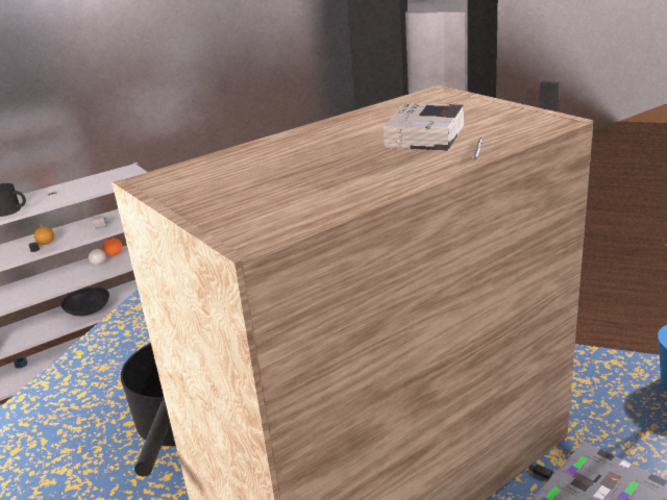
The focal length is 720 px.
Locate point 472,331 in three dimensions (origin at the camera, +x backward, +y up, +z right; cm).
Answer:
(-82.6, -9.4, 16.0)

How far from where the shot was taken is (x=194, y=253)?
66.4cm

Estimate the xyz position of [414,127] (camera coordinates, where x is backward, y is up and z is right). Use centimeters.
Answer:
(-79.3, 13.5, 8.9)

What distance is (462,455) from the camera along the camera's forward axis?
89.8 cm

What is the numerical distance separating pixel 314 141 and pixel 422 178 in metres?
0.18

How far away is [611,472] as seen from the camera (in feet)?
3.15

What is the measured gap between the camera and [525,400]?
0.95 m

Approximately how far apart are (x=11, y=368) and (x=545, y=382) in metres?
2.19

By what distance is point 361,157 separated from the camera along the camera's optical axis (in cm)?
79.5

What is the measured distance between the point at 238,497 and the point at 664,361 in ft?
2.26

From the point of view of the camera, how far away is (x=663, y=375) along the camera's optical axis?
1.12 meters

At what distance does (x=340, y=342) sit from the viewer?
0.70 meters

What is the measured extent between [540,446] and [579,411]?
0.13 meters

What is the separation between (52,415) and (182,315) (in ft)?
1.96

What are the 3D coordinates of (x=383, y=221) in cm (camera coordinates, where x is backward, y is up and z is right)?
(-68.0, 2.7, 4.7)

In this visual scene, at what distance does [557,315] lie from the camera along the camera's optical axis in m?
0.93

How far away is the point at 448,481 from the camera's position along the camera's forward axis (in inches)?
35.36
